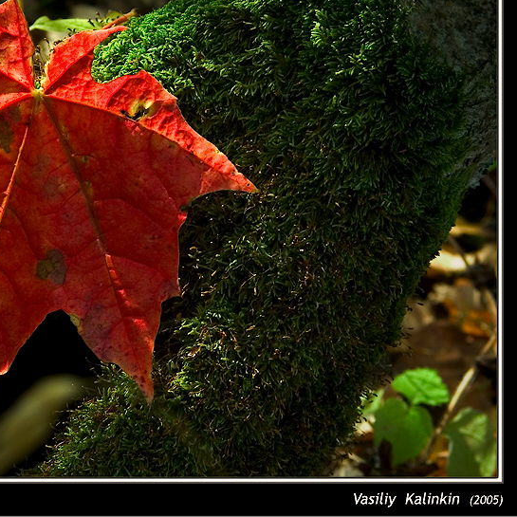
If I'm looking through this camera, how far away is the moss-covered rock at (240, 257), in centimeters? It's roughly 30.7 cm from the lens.
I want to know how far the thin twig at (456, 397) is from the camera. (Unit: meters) It's 0.415 m away.
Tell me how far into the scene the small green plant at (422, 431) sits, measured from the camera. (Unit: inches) About 15.2 in.
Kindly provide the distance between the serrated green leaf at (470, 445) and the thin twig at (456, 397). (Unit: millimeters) It comes to 26 mm.
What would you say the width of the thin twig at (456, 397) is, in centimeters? Maybe 0.4 cm.
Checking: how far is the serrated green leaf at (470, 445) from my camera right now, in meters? Its depth is about 0.394 m.
